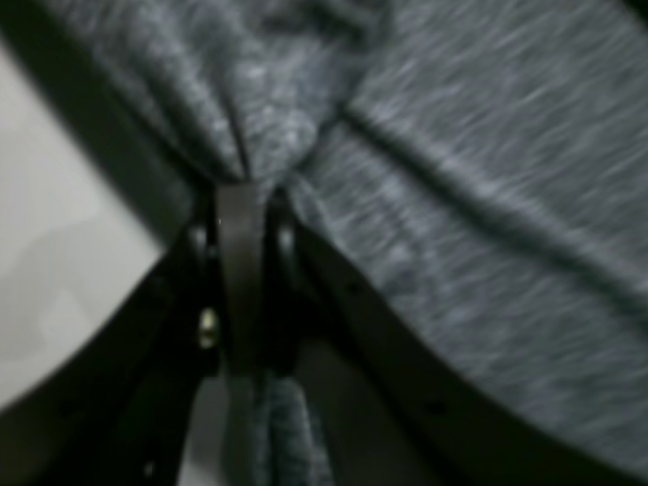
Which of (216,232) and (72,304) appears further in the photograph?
(72,304)

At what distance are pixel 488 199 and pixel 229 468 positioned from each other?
12.7 cm

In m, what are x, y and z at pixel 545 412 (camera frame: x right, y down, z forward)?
(0.076, 0.060, 0.168)

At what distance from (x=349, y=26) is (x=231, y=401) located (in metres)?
0.133

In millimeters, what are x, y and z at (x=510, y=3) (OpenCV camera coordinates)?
(64, -83, 169)

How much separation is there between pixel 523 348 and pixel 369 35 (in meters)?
0.120

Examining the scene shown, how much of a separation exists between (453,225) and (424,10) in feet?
0.244

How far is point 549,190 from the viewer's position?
0.557 ft

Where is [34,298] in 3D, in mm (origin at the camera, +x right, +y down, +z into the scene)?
(-98, 19, 138)

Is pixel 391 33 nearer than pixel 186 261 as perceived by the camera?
No

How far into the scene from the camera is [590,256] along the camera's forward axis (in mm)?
167

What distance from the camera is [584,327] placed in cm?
17.1

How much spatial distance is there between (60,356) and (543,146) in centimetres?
18.2

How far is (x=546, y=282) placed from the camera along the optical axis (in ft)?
0.551

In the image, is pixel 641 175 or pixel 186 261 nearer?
pixel 186 261

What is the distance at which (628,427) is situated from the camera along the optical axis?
0.571 feet

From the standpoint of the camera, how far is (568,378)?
17.0 centimetres

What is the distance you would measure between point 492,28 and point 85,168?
14.9cm

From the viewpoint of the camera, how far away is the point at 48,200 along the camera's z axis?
140 mm

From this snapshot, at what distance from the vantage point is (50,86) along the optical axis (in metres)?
0.140

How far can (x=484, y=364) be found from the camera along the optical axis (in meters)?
0.163
